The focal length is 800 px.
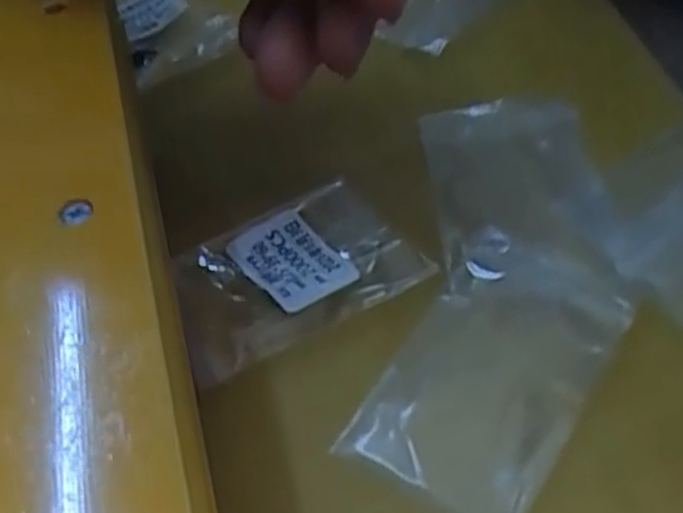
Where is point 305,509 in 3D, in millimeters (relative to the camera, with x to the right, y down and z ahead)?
(-7, 48, 149)

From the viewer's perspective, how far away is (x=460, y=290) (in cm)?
17.6

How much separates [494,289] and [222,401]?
6.4cm

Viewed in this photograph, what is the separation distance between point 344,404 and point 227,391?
0.024 metres

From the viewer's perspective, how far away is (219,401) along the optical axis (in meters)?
0.162

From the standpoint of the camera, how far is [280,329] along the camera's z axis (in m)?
0.174

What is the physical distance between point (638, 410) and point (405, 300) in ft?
0.177

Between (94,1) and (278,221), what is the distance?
0.206 ft

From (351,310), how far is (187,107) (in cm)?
9.4

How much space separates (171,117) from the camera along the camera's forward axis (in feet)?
0.791

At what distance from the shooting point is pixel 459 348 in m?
0.168

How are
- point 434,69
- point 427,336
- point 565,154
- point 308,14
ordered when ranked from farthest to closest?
point 434,69, point 565,154, point 427,336, point 308,14

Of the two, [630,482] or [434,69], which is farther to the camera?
[434,69]

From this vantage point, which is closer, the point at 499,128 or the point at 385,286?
the point at 385,286

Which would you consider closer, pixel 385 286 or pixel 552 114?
pixel 385 286

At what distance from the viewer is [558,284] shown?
176 millimetres

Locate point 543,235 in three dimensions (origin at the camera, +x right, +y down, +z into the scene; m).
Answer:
(0.046, -0.005, 0.183)

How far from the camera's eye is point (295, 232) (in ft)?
0.630

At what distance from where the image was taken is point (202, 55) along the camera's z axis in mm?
246

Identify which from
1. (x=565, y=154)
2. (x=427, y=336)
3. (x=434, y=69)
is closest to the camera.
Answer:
(x=427, y=336)

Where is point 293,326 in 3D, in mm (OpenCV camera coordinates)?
(-10, 15, 175)

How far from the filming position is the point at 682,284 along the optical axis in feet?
0.565
